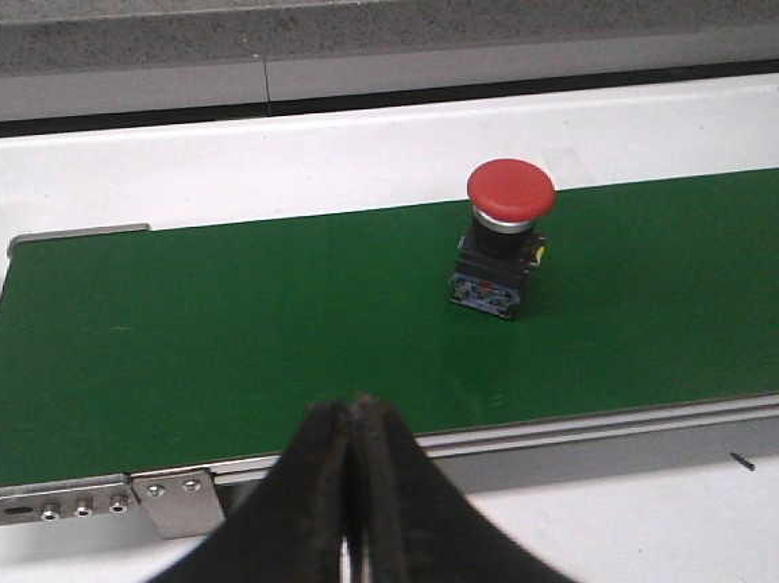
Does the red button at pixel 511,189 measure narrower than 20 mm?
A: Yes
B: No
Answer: B
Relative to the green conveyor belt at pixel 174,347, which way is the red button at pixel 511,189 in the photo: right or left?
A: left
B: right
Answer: B
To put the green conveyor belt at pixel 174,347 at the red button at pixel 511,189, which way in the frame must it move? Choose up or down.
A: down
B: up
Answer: B
